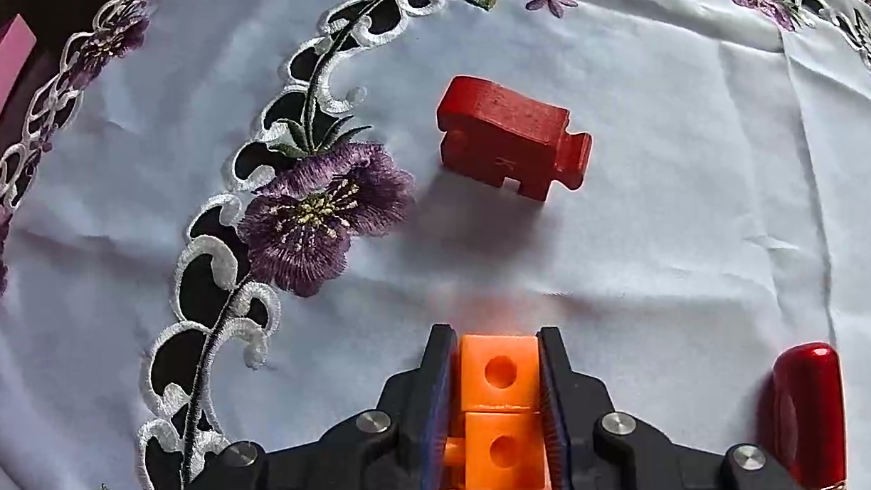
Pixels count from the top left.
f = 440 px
1. Let me know the depth of the red wooden block near 502,134. Round it. Write numbers in words.
twelve centimetres
2. how big is the red wooden block near 502,134 lengthwise
Round it. Write numbers in words.
five centimetres
3. Can you tell how far the large purple embroidered flower near 299,224 is from the camera? Round it. Write numbers in words.
thirteen centimetres
4. Please report the distance between the lens and the cloth near 794,176. Round it. Write numbers in words.
sixteen centimetres
